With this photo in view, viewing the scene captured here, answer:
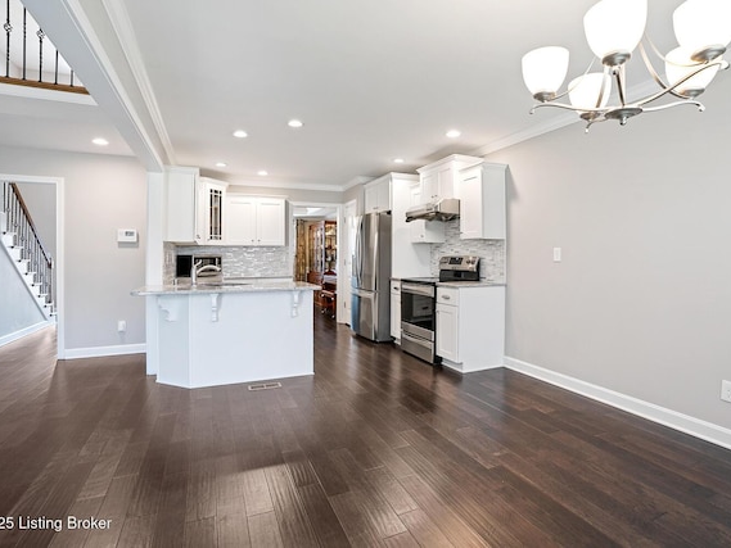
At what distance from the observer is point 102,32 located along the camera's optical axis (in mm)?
1954

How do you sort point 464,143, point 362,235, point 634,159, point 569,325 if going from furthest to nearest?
1. point 362,235
2. point 464,143
3. point 569,325
4. point 634,159

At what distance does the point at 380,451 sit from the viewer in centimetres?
231

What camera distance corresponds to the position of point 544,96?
170cm

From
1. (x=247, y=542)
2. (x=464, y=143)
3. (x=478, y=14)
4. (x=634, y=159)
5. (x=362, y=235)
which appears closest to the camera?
(x=247, y=542)

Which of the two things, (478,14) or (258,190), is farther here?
(258,190)

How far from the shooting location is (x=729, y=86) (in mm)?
2387

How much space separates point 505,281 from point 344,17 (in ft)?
9.83

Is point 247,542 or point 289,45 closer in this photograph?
point 247,542

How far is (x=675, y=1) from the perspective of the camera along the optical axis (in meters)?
1.94

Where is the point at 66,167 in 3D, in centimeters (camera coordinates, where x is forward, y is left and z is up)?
(452, 337, 120)

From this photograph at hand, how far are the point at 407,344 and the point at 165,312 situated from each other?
2.65m

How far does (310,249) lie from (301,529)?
8.98m

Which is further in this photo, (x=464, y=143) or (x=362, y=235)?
(x=362, y=235)

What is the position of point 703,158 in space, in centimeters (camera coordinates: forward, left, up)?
(251, -222, 76)

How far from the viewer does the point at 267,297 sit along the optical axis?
3.75 meters

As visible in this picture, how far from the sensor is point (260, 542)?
5.18 feet

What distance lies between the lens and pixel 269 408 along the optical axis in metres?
3.00

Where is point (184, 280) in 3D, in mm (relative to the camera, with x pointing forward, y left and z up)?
(5710, 2599, -94)

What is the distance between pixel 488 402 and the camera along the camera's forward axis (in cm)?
312

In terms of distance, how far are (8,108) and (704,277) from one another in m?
4.82

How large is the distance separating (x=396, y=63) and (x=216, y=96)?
151cm

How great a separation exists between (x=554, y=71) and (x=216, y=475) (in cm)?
252
